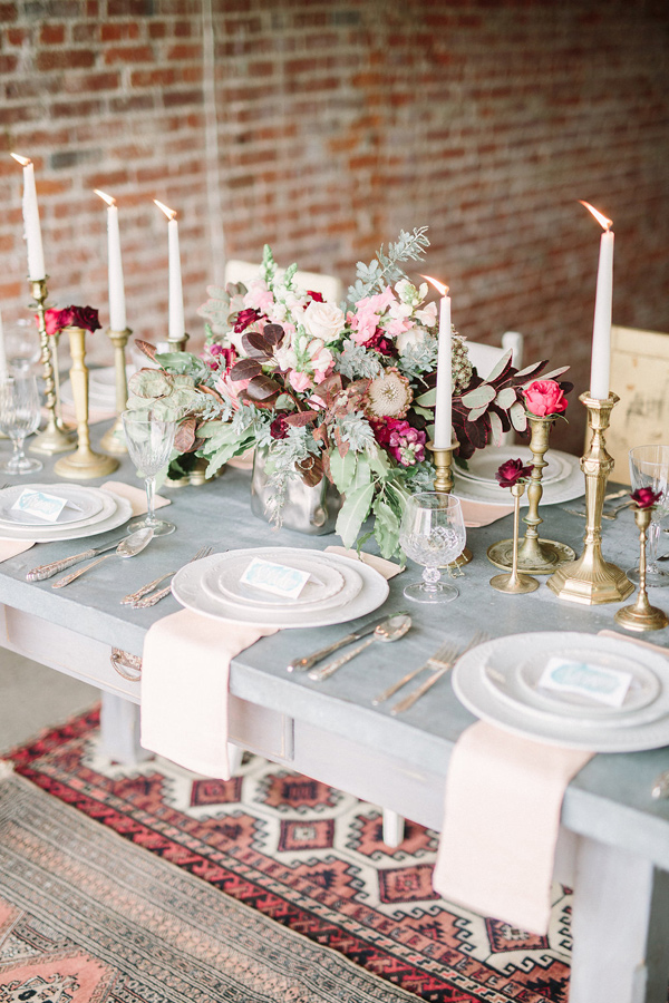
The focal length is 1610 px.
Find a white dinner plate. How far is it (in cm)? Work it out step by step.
Pixel: (277, 616)
Opposite edges: (172, 590), (386, 594)
Apparent size = sqrt((386 - 172)^2 + (594 - 590)^2) = 214 px
Physical size: about 26.1 cm
Distance from the camera = focal length * physical size / apparent size = 1610 * 26.1 / 214 = 196.4 cm
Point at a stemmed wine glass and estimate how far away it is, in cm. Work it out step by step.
Pixel: (149, 460)
Opposite edges: (146, 411), (154, 535)
Apparent size = sqrt((154 - 146)^2 + (535 - 411)^2) = 124 px
Physical size: about 16.8 cm
Distance from the camera = focal length * physical size / apparent size = 1610 * 16.8 / 124 = 218.1 cm
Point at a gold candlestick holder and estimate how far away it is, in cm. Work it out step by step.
Pixel: (591, 561)
Opposite edges: (589, 603), (600, 400)
Apparent size = sqrt((600 - 589)^2 + (603 - 400)^2) = 203 px
Physical size: about 25.4 cm
Distance from the camera = focal length * physical size / apparent size = 1610 * 25.4 / 203 = 201.4 cm
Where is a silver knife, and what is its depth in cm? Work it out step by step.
Pixel: (336, 645)
Opposite edges: (288, 671), (396, 613)
Apparent size = sqrt((396 - 288)^2 + (671 - 613)^2) = 123 px
Physical size: about 14.1 cm
Distance from the camera = focal length * physical size / apparent size = 1610 * 14.1 / 123 = 184.6 cm
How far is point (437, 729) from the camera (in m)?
1.724
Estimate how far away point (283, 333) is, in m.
2.097
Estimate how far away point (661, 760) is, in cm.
167.1
